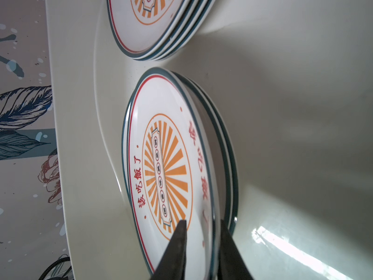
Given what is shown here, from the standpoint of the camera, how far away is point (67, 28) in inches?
7.65

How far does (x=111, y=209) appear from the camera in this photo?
246 millimetres

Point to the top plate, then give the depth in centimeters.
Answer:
(166,170), 15.8 centimeters

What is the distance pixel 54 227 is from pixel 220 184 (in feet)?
2.61

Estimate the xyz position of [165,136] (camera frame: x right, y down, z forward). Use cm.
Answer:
(-1.9, -0.3, 15.2)

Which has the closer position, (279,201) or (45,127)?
(279,201)

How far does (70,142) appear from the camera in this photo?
21.3 cm

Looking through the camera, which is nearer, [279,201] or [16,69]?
[279,201]

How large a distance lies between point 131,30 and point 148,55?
2.25 inches

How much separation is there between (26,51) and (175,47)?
59.1 cm

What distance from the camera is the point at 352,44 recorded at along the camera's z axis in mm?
64

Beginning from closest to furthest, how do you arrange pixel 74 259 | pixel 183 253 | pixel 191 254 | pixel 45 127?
pixel 183 253 → pixel 191 254 → pixel 74 259 → pixel 45 127

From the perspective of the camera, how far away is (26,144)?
1.756 ft

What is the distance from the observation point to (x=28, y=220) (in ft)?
1.92

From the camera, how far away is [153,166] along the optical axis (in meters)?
0.18

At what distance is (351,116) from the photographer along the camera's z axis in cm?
6.7

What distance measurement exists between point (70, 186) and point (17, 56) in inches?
19.54

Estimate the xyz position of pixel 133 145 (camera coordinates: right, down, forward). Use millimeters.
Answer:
(-66, 7, 206)
